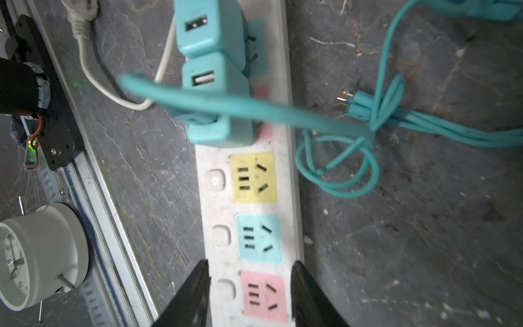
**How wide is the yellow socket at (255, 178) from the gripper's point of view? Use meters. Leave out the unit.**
0.033

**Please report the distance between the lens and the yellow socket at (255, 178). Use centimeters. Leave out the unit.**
13.2

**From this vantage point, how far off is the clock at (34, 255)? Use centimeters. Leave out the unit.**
20.4

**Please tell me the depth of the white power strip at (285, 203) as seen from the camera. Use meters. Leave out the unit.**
0.126

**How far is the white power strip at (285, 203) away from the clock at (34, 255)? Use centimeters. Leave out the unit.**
28.5

